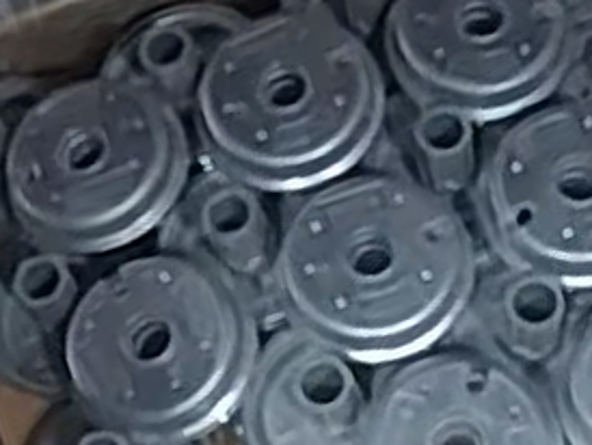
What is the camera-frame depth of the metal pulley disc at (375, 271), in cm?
68.0
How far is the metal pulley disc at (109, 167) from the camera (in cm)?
72.2
